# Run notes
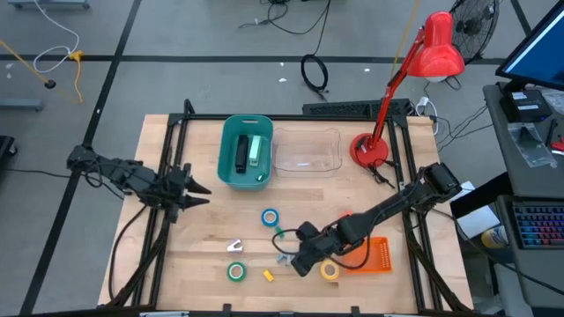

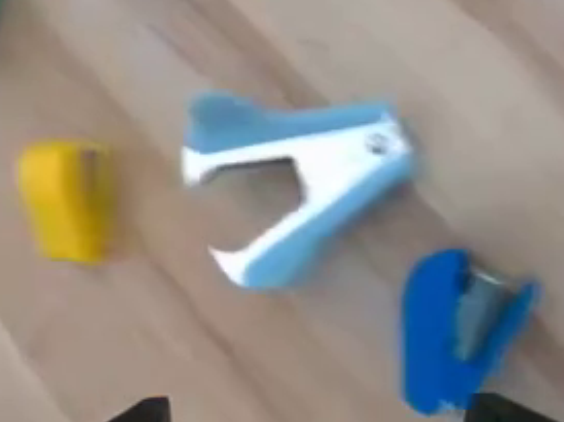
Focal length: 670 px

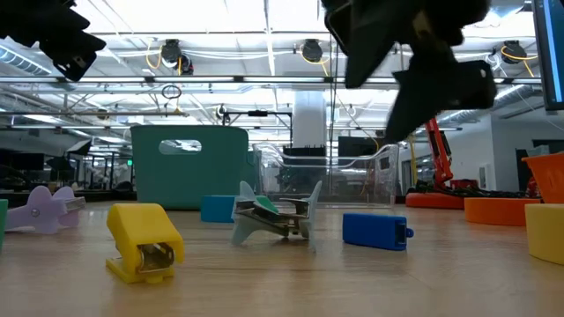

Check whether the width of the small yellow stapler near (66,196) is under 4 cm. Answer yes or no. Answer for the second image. yes
